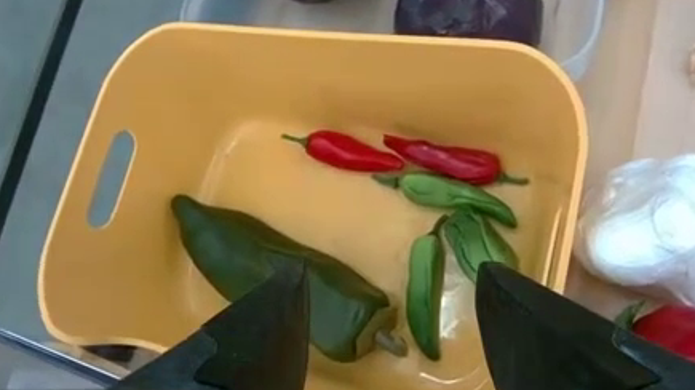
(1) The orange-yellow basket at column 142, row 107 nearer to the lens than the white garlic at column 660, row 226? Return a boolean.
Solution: false
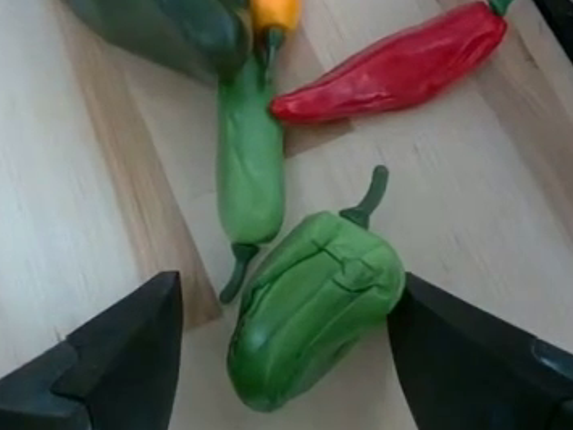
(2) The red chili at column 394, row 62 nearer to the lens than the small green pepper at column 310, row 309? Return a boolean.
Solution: false
